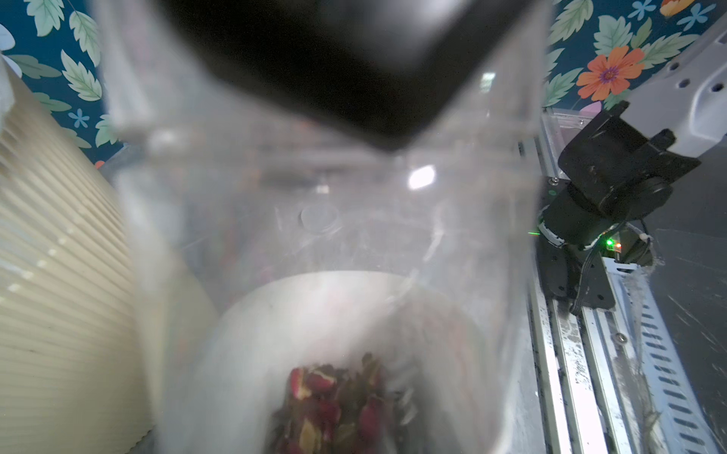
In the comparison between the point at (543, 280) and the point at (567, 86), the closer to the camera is the point at (543, 280).
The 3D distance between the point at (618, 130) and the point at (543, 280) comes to 16.5 cm.
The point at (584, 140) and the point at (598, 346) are 20.7 cm apart.
